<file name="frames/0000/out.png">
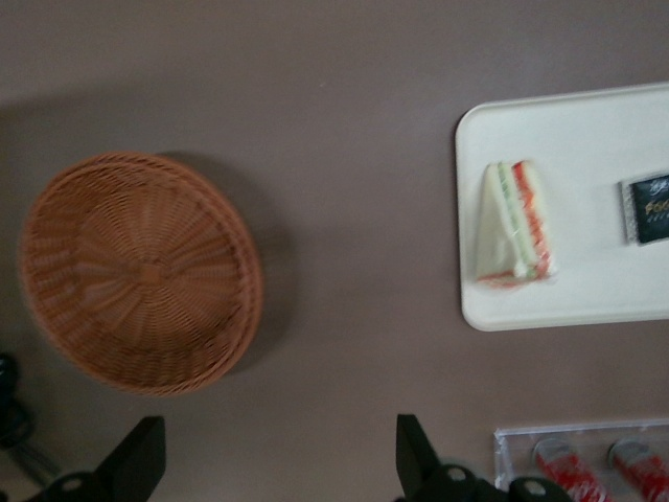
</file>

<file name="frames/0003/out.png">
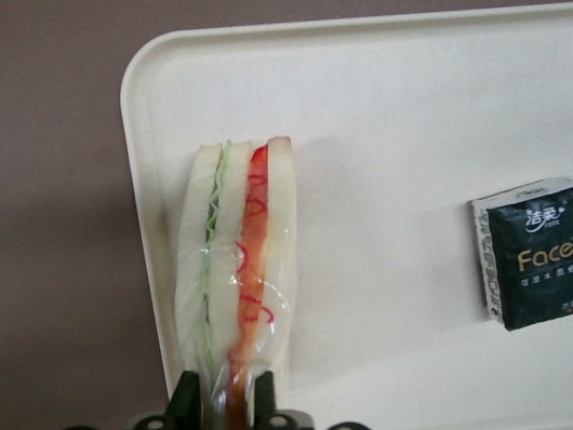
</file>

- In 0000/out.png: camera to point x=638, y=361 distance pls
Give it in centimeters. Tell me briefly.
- Its depth is about 50.1 cm.
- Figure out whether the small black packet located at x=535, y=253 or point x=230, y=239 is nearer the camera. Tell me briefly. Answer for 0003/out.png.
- Point x=230, y=239 sits closer.
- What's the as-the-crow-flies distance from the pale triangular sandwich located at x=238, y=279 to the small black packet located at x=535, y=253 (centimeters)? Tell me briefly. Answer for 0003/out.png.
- Best guess: 16.3 cm.
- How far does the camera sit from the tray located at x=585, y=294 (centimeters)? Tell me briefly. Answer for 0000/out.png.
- That's 48.6 cm.
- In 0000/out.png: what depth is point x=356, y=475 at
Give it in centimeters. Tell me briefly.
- 56.7 cm or so.
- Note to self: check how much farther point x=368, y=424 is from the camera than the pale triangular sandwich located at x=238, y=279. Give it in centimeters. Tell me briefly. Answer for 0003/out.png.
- Close to 11.1 cm.
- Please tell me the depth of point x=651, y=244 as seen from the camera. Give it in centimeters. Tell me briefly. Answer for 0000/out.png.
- Depth: 46.8 cm.
